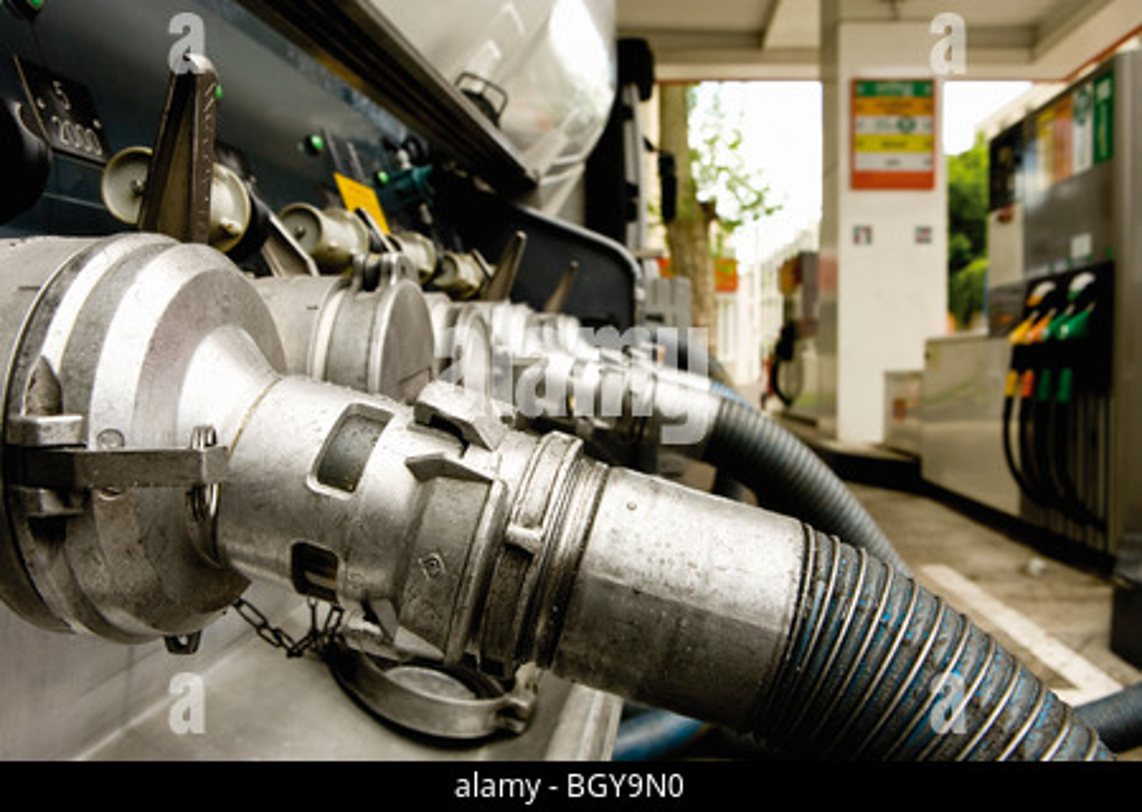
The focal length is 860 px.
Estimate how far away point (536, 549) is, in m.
0.517
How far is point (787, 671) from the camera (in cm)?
53.4
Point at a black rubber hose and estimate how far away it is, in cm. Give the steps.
Pixel: (904, 678)
Edges: (790, 635), (1112, 757)
Size in pixels = √((1112 − 790)² + (757 − 635)²) = 344 px
Physical size ≈ 21.4 cm
Depth = focal length × physical size / size in pixels = 860 × 21.4 / 344 = 53.5 cm
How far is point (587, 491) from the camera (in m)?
0.537
